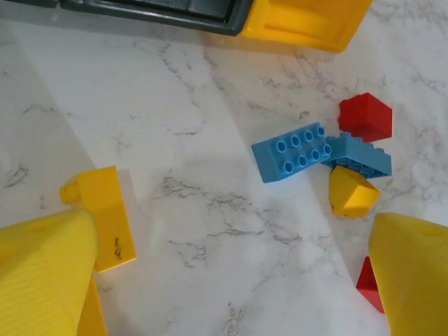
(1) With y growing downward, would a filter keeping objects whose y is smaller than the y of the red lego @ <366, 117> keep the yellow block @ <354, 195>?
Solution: No.
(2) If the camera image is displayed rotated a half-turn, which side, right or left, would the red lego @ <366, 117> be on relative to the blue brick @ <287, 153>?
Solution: Left.
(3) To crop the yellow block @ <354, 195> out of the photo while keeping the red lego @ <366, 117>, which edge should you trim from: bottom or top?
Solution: Bottom.
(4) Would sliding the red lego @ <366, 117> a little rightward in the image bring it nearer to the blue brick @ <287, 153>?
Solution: No.
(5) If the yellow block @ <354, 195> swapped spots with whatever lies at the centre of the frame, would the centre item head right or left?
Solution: Right.
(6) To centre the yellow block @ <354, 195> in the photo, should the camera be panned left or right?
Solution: Right.
